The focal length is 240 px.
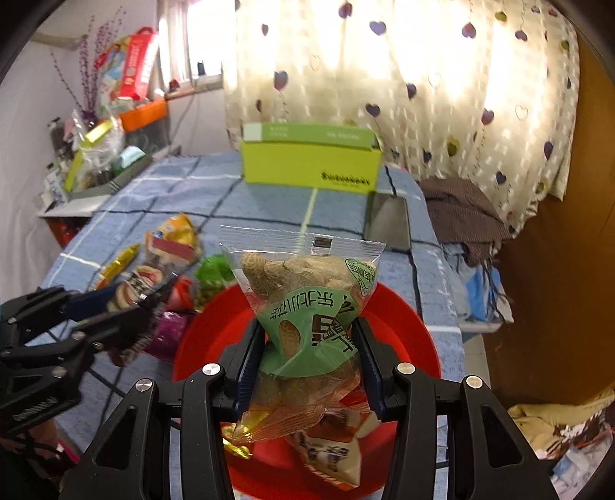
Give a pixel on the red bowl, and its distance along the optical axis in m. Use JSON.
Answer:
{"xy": [404, 319], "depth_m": 0.207}

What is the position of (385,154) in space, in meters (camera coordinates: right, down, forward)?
(0.252, -0.341, 0.671)

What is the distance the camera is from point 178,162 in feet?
1.890

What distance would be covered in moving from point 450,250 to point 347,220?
1.124 feet

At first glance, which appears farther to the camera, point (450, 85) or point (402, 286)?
point (450, 85)

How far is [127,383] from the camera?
0.181 meters

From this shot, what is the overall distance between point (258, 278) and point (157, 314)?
0.085 metres

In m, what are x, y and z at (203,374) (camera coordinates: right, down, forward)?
(-0.037, 0.041, 0.073)

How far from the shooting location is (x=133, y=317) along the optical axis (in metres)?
0.109

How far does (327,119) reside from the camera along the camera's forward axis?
0.640 metres

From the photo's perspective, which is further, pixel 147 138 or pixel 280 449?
pixel 147 138

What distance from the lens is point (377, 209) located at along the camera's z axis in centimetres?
39.3

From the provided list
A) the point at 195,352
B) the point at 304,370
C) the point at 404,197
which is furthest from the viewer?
the point at 404,197

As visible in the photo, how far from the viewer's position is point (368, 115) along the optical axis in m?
0.587

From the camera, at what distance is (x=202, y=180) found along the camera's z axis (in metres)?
0.489

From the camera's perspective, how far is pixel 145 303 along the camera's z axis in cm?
11.7

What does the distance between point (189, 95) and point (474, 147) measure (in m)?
1.042

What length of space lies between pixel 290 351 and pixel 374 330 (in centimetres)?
17.5
